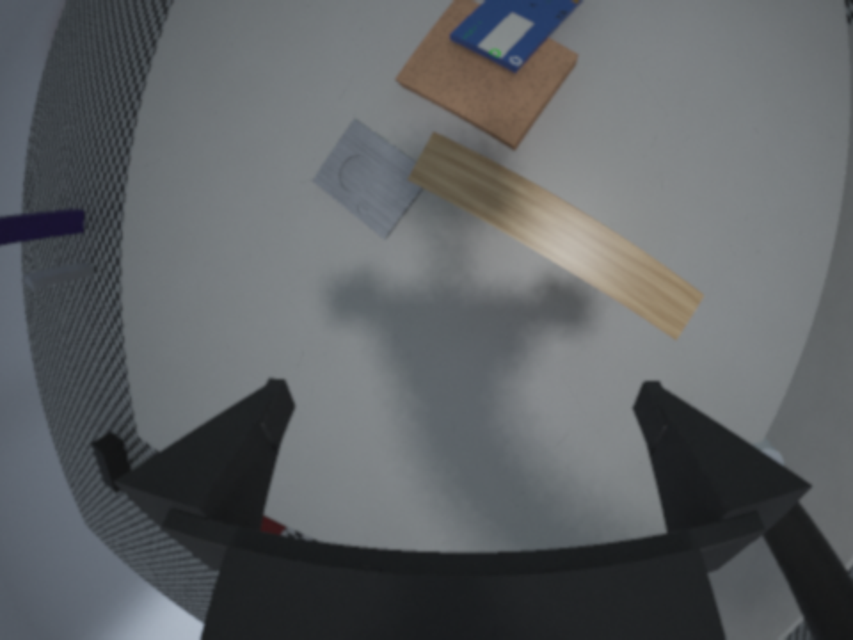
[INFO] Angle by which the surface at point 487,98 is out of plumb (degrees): 90
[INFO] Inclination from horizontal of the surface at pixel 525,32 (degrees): 16
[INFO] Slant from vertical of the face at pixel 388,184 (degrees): 90
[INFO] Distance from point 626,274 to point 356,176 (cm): 27.7
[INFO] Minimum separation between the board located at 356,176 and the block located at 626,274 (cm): 2.5
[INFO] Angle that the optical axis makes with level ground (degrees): 70
